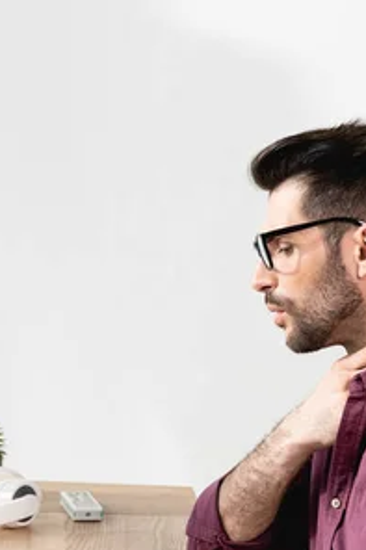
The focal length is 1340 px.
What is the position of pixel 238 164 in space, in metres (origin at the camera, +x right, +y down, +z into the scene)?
(0.14, -0.27, 3.33)

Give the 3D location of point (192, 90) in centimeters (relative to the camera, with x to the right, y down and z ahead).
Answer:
(2, -46, 331)

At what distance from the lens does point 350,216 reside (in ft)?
5.68

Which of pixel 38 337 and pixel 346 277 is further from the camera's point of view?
pixel 38 337

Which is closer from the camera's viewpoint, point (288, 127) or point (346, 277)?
point (346, 277)

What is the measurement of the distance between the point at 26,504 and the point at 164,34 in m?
1.54

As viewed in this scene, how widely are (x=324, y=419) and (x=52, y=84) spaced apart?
178 cm

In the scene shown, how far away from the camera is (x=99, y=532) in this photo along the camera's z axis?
2.14 metres

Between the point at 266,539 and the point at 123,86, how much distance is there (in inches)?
66.0

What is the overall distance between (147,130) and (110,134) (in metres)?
0.09

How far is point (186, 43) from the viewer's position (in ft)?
10.8

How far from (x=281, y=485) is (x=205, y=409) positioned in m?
1.55

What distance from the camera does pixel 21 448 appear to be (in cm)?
332

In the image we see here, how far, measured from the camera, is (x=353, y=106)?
11.0ft

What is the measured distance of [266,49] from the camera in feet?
10.9

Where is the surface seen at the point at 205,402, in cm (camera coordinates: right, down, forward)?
(6, 32, 335)

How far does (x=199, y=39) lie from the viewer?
3.31m

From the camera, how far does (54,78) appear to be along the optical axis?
329 cm

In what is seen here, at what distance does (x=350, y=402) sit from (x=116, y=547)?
0.55 metres

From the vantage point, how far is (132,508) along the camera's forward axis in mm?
2342
